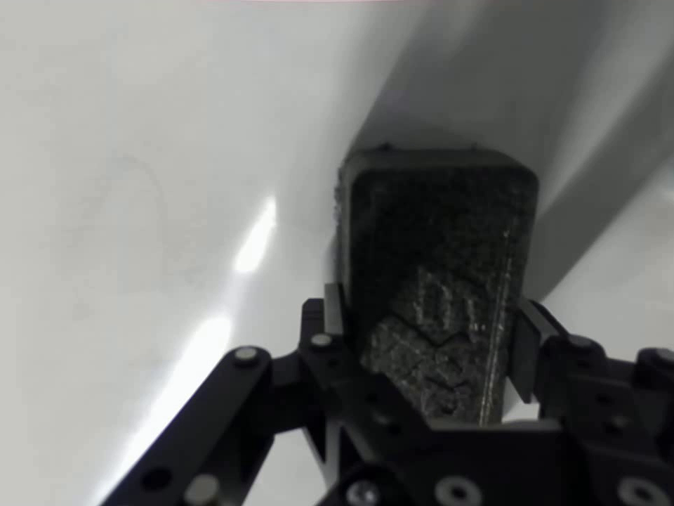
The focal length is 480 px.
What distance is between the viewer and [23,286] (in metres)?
0.171

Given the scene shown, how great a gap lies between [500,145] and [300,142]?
6.5 centimetres

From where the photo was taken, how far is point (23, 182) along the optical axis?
0.515ft

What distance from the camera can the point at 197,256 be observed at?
169 mm

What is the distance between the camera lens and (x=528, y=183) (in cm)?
12.8

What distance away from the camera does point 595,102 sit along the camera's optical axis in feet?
0.499

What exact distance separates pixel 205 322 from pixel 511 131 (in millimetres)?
125

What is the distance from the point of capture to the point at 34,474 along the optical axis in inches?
8.03

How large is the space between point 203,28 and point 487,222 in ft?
0.324

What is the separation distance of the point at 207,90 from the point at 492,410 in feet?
0.433

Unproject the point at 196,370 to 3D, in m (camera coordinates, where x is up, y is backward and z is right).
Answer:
(-0.046, -0.187, -0.055)

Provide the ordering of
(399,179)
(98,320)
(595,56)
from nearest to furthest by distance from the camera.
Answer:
1. (399,179)
2. (595,56)
3. (98,320)

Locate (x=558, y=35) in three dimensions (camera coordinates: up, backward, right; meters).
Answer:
(0.065, -0.144, 0.066)

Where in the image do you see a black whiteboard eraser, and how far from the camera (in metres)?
(441, 225), 0.129 metres

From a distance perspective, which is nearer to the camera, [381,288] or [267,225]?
[381,288]

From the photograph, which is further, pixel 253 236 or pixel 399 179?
pixel 253 236

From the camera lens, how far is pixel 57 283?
0.170 metres

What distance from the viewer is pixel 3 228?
16.1 centimetres
